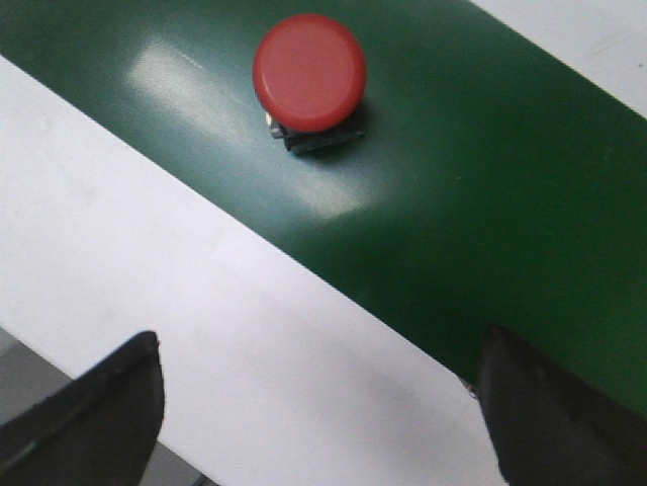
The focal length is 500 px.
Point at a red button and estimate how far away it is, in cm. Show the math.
Pixel: (308, 61)
Opposite edges: (253, 73), (365, 73)
Span in the image = 365 − 253 = 112 px
True span ≈ 3.3 cm
Depth = focal length × true span / span in the image = 500 × 3.3 / 112 = 14.7 cm
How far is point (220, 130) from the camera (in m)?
0.243
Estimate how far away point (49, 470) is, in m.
0.068
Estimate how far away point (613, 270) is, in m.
0.234
